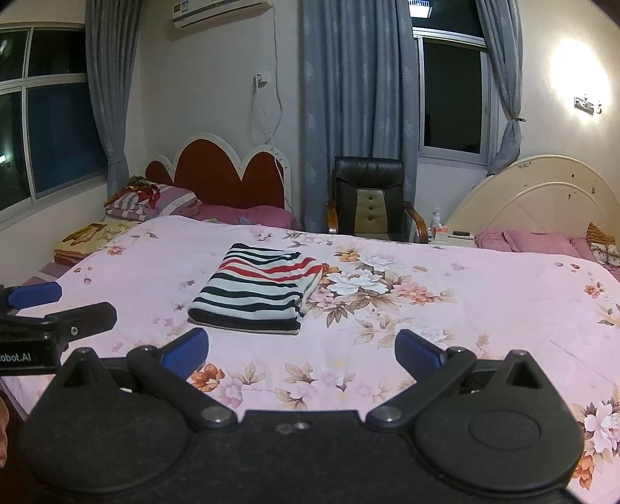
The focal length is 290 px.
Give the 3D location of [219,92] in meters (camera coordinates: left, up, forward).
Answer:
(0.643, 1.316, 1.849)

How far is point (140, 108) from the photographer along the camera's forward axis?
6.630ft

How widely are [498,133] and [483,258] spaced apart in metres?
1.420

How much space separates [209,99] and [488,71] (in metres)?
2.076

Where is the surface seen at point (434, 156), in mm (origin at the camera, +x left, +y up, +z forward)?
(-907, 744, 1739)

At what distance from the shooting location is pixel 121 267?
0.648 m

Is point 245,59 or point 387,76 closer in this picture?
point 387,76

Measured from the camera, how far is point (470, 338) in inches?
16.31

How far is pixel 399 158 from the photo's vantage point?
170.0 cm

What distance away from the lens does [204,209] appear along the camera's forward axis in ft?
6.825

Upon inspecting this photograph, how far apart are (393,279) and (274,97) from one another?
1737mm

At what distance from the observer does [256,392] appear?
353 millimetres

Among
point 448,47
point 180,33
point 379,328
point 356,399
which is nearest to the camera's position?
point 356,399

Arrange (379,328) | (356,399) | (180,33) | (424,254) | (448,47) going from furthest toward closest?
1. (180,33)
2. (448,47)
3. (424,254)
4. (379,328)
5. (356,399)

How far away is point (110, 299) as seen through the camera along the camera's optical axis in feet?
1.742

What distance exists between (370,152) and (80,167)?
7.218ft

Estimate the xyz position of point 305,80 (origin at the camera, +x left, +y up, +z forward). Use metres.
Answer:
(-0.013, 1.202, 1.606)

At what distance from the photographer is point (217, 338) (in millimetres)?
451

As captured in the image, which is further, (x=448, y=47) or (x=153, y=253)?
(x=448, y=47)

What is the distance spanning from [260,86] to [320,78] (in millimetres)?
468

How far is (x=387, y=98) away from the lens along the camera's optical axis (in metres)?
1.520

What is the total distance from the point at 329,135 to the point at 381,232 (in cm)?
71.1

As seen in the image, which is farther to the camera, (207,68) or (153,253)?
(207,68)
